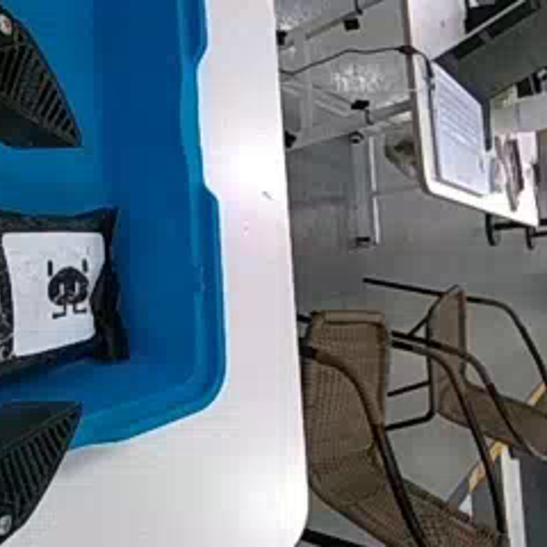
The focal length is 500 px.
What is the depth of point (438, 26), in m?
1.09
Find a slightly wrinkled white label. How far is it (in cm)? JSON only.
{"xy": [55, 258], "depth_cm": 23.9}
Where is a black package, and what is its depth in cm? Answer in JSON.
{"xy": [12, 299], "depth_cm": 21.6}
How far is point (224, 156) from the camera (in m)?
0.41
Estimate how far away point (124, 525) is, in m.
0.32
